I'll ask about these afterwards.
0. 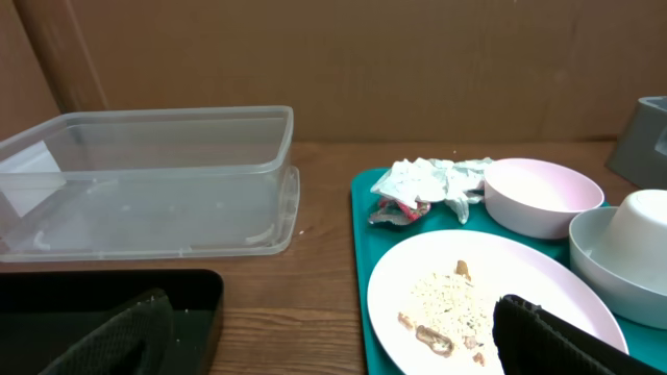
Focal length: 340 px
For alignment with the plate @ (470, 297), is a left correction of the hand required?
no
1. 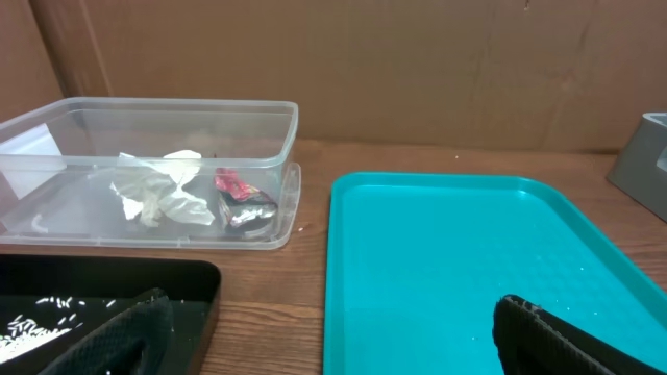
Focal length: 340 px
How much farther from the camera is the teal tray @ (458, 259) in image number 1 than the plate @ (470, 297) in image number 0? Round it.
6 cm
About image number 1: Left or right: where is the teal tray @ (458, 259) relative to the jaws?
right
